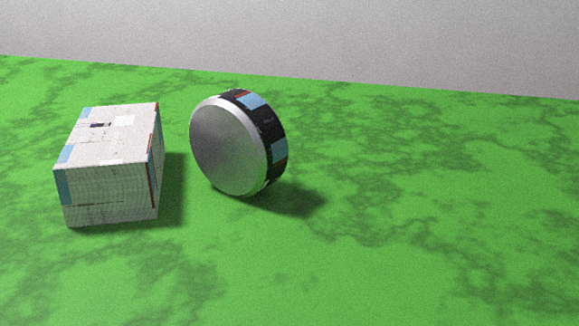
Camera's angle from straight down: 63 degrees
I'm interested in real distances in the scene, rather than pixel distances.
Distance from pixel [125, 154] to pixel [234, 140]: 0.08 m
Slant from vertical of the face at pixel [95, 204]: 0 degrees
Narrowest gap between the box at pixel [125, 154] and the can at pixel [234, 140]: 0.03 m
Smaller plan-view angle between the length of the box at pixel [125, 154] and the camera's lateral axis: 81 degrees
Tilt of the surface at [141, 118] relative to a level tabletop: 0 degrees
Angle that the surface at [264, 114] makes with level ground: 42 degrees
